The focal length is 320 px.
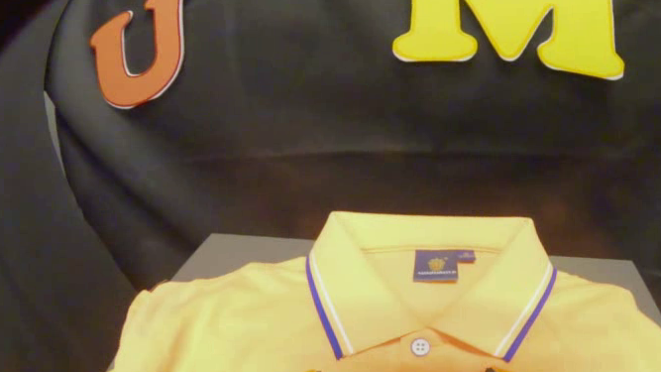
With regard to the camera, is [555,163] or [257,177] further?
[257,177]

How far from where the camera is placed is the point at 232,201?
2.036 feet

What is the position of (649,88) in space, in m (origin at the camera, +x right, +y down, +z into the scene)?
(0.518, -0.258, 0.321)

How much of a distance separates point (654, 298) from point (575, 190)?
56.5 cm

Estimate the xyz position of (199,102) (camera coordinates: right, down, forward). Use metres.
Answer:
(-0.234, -0.177, 0.508)

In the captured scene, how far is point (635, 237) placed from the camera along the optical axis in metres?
0.49

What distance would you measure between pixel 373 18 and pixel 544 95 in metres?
0.28

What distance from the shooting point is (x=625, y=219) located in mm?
479

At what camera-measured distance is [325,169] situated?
21.46 inches

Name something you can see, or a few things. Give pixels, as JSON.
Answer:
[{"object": "folded polo shirt", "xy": [401, 358]}]

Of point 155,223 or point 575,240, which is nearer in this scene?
point 575,240

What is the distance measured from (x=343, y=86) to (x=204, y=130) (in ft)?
0.85

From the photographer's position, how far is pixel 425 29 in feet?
1.24

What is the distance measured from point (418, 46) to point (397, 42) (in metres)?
0.03

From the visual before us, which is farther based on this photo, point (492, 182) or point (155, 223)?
point (155, 223)

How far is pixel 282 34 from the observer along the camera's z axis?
423mm

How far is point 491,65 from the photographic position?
15.29 inches

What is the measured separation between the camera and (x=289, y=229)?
2.096ft
